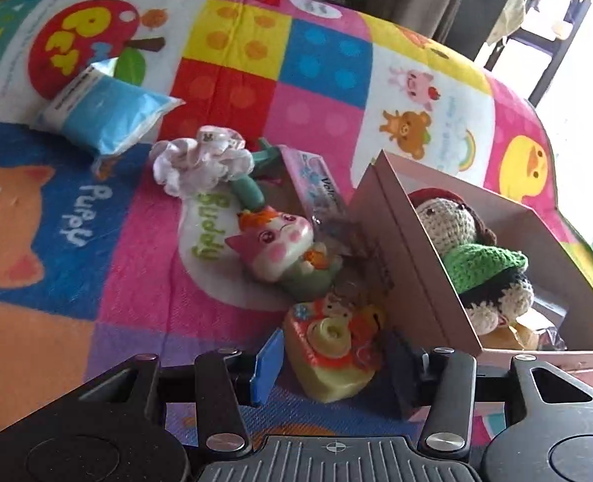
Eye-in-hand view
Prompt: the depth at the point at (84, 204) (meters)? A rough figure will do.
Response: About 0.23 meters from the camera.

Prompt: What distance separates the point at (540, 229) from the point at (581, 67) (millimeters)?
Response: The distance is about 2555 millimeters.

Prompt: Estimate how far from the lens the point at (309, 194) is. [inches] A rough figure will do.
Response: Roughly 11 inches from the viewpoint.

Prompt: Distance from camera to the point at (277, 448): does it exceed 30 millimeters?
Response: Yes.

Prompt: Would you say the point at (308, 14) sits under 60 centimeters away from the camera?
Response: Yes.

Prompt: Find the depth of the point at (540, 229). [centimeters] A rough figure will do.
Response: Close to 32 centimeters.

